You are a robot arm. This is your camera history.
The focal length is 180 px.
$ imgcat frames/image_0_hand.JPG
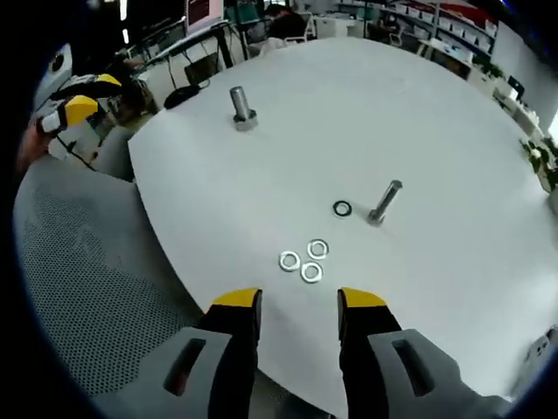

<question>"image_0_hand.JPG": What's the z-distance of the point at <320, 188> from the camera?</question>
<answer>Around 19.1 cm.</answer>
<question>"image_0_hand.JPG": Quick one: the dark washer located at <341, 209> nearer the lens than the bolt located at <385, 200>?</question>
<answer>No.</answer>
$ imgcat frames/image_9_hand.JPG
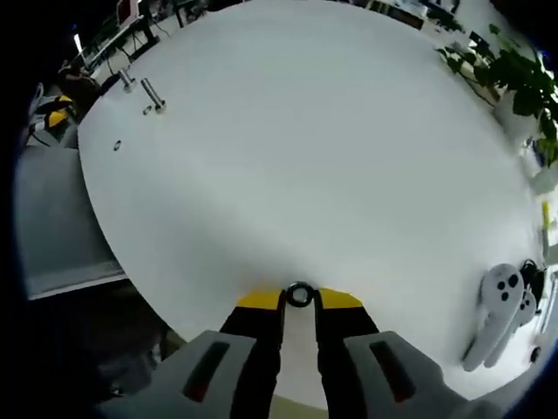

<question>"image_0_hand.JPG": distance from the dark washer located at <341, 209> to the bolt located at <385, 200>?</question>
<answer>Around 5.1 cm.</answer>
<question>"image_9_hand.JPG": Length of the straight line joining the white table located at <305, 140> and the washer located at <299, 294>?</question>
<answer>Around 12.9 cm.</answer>
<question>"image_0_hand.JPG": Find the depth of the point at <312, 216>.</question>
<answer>Around 17.7 cm.</answer>
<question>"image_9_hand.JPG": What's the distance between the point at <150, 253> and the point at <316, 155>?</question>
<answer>Around 17.8 cm.</answer>
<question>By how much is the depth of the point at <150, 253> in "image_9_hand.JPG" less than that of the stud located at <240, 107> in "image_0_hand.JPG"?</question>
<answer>9.4 cm.</answer>
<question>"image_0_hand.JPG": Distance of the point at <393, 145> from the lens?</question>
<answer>Around 21.2 cm.</answer>
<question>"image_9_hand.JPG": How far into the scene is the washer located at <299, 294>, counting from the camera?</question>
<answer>Around 12.1 cm.</answer>
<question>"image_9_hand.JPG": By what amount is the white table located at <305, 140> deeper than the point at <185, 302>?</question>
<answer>Around 3.9 cm.</answer>
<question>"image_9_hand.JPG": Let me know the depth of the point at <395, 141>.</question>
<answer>Around 16.0 cm.</answer>
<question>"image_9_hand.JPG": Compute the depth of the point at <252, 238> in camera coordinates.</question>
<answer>Around 13.6 cm.</answer>
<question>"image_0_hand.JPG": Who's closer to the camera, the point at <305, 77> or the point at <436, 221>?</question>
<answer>The point at <436, 221>.</answer>
